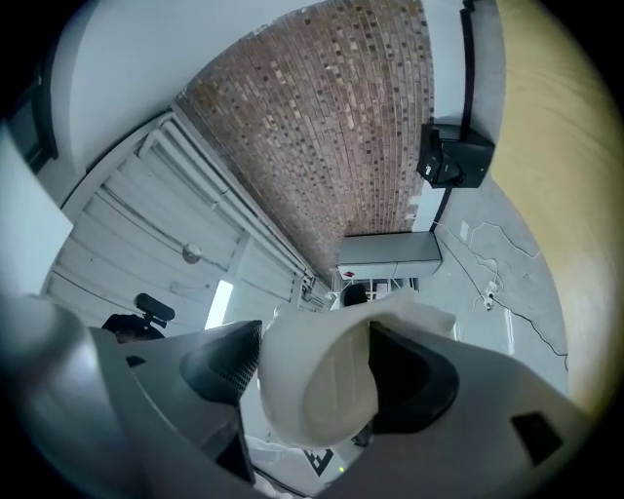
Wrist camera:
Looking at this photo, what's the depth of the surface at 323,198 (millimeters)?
1877mm

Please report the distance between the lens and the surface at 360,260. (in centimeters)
222.7cm

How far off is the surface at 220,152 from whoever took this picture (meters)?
1.376m

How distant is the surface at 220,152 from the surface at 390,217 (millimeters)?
2378mm

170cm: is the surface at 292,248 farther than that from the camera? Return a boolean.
True

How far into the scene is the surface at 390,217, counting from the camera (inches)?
77.7in

